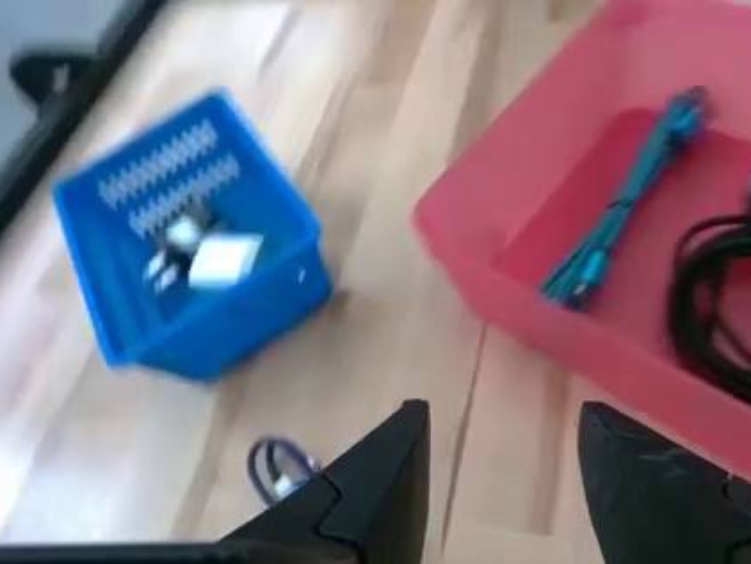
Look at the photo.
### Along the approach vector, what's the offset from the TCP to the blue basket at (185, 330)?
148 millimeters in the pointing direction.

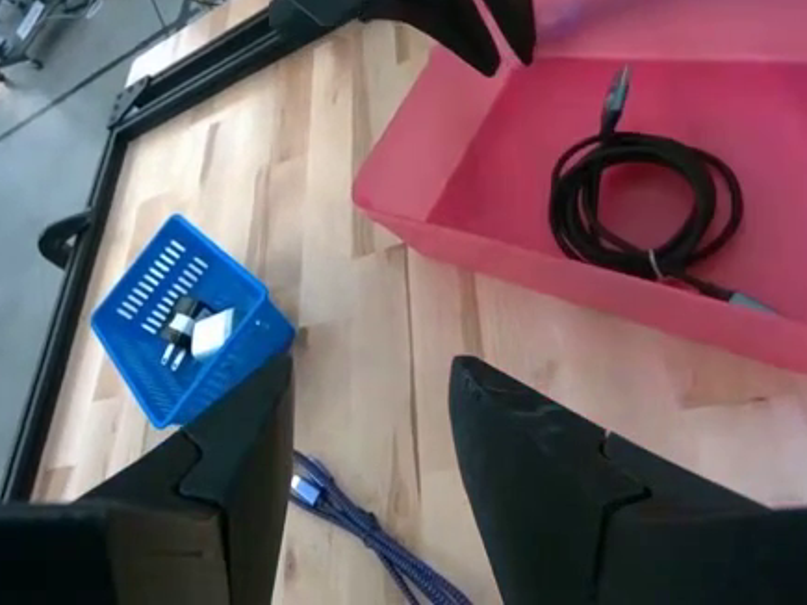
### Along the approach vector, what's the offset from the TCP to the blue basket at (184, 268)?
375 millimeters in the pointing direction.

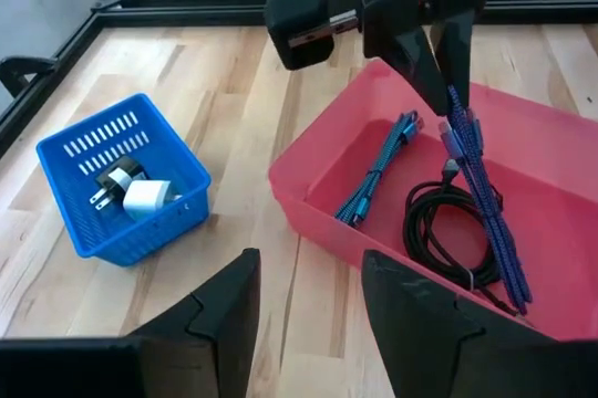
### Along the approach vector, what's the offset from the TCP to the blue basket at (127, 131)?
279 millimeters in the pointing direction.

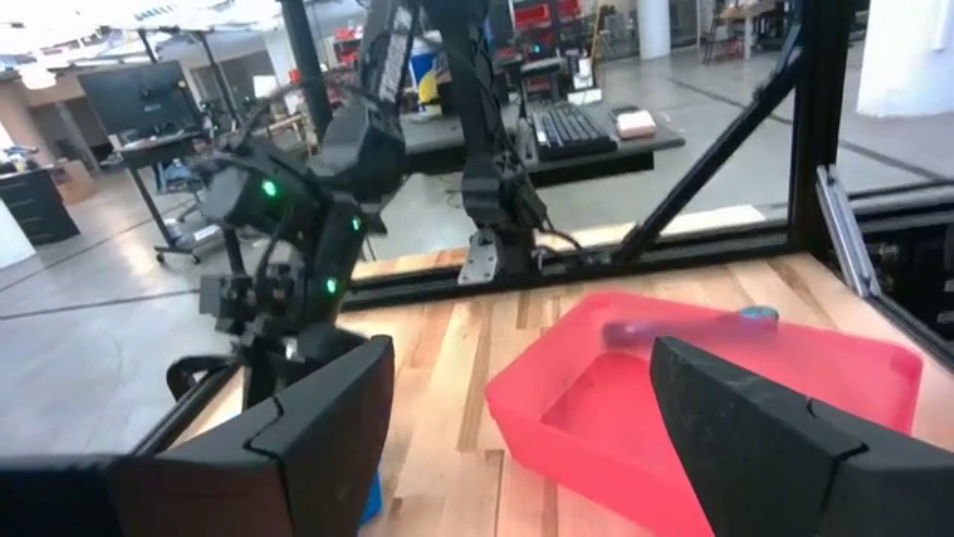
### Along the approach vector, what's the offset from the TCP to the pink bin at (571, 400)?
282 millimeters in the pointing direction.

